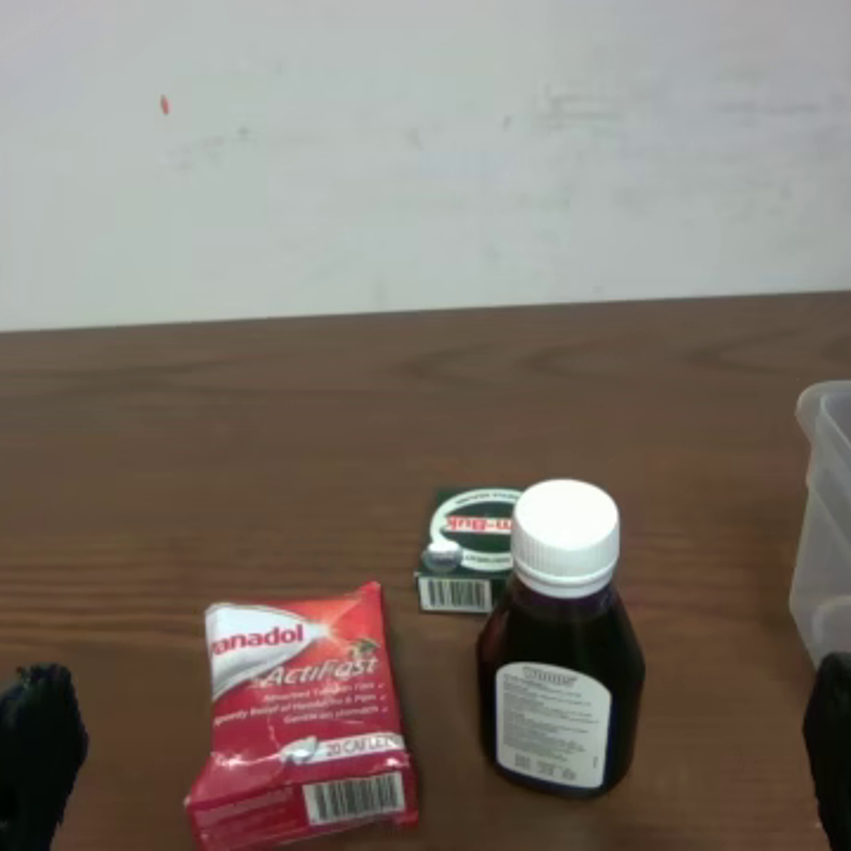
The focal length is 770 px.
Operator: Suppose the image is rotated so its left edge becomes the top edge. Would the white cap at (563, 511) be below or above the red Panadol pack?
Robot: Below
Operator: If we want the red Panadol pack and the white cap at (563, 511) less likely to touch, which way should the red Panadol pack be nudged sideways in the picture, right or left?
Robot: Left
